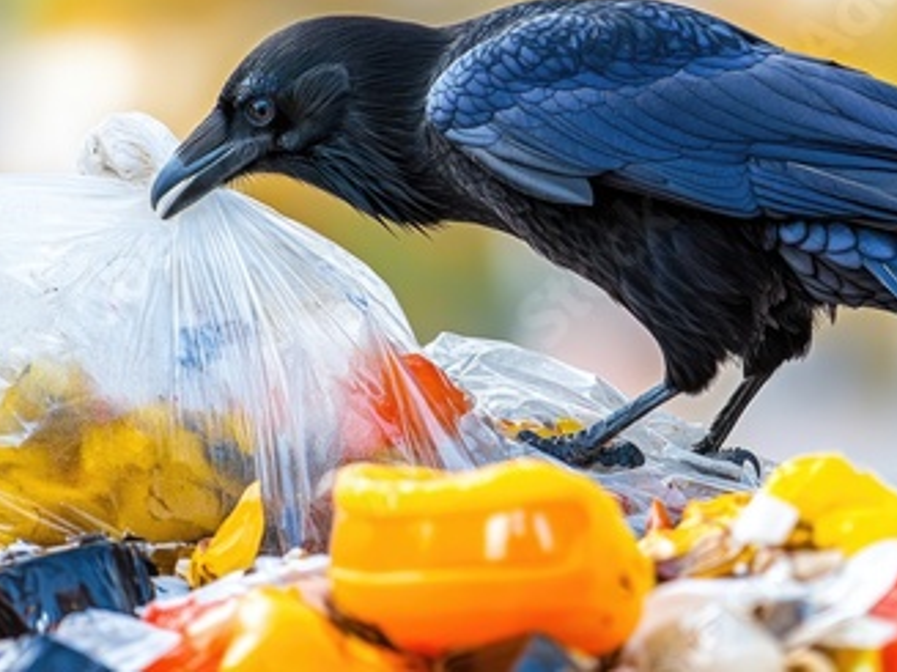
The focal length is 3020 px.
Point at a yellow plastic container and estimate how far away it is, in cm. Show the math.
Position in the image: (484, 555)
Edges: (333, 538), (651, 574)
Size in the image = √((651 − 333)² + (574 − 538)²) = 320 px
True size ≈ 11.9 cm
Depth = focal length × true size / size in the image = 3020 × 11.9 / 320 = 112.3 cm
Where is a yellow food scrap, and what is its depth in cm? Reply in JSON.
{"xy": [840, 503], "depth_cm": 119.3}
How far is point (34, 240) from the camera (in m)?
1.527
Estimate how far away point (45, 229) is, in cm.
153.6
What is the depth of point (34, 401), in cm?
146.4
